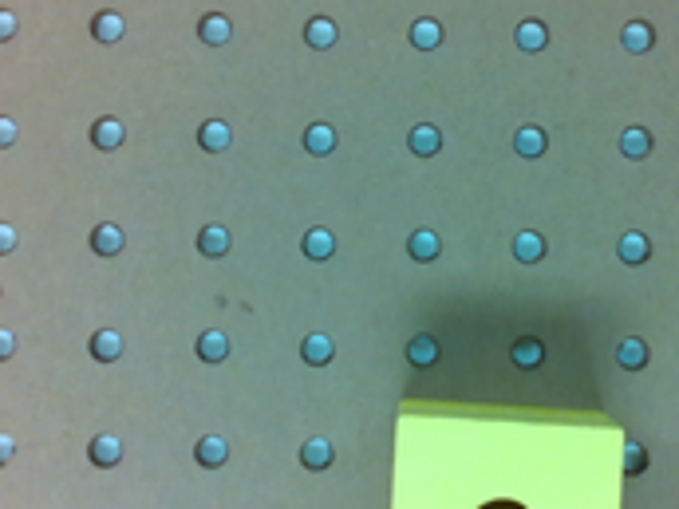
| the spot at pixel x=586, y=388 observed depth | 0.285 m. |
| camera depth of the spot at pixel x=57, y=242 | 0.297 m. |
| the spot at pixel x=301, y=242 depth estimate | 0.291 m. |
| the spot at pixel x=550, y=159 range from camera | 0.286 m. |
